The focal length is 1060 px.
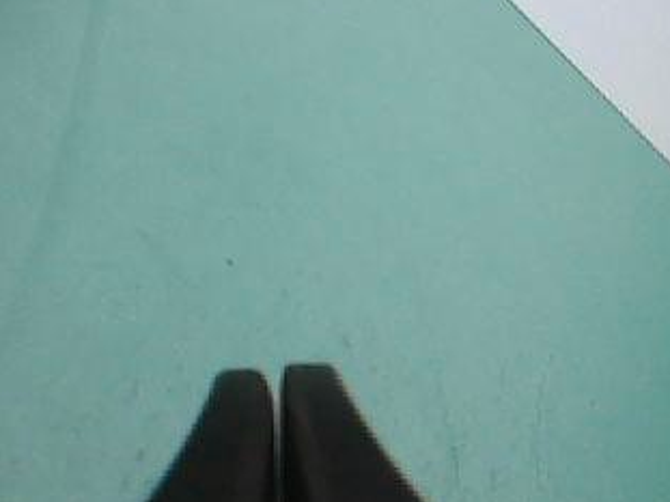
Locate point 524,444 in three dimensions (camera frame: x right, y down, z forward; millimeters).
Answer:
(89, 91, 523)

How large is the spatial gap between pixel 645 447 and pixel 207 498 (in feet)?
1.761

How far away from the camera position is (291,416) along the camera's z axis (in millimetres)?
104

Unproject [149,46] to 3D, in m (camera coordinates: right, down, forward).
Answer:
(-0.074, -0.082, 0.418)

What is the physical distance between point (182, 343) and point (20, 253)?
72 mm

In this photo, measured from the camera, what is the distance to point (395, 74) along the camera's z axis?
520 mm

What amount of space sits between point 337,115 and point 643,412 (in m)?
0.248

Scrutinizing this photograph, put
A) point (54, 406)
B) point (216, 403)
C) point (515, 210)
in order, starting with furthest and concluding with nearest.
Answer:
point (515, 210), point (54, 406), point (216, 403)

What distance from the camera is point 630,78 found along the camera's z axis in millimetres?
1975

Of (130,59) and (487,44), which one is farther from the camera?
(487,44)

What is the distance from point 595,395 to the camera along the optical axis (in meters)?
0.571

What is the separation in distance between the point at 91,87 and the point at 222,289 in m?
0.094

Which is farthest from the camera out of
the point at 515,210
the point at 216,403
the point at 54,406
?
the point at 515,210

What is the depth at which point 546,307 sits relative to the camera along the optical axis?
1.838 feet

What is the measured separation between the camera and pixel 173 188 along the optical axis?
1.348 ft

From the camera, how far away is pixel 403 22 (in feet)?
1.750

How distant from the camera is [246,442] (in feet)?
0.324

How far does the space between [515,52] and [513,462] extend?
0.737ft

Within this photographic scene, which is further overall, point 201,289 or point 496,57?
point 496,57

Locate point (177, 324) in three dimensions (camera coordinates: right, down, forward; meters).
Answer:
(-0.059, 0.027, 0.399)

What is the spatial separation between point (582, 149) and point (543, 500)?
0.204m

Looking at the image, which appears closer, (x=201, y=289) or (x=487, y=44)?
(x=201, y=289)

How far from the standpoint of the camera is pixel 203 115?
0.430 meters
